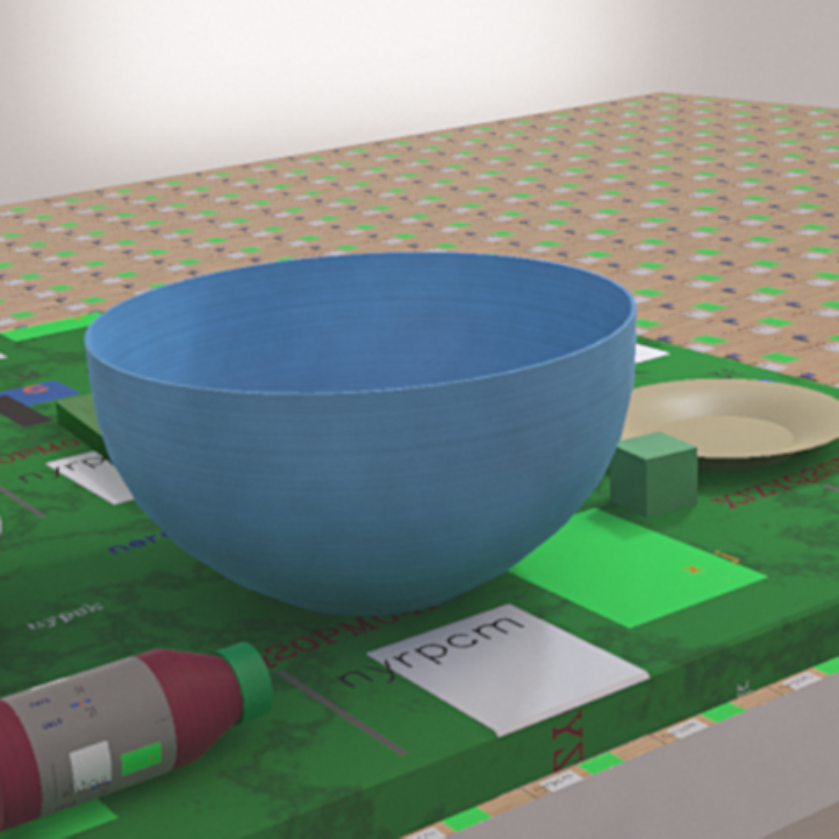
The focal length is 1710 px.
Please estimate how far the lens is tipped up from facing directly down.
72 deg.
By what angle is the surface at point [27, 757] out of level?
62 deg.
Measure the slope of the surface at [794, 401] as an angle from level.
22 deg.
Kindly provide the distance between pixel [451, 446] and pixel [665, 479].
23 cm.
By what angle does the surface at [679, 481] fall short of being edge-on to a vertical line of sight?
0 deg.
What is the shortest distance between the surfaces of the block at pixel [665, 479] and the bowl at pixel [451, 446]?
4 cm.
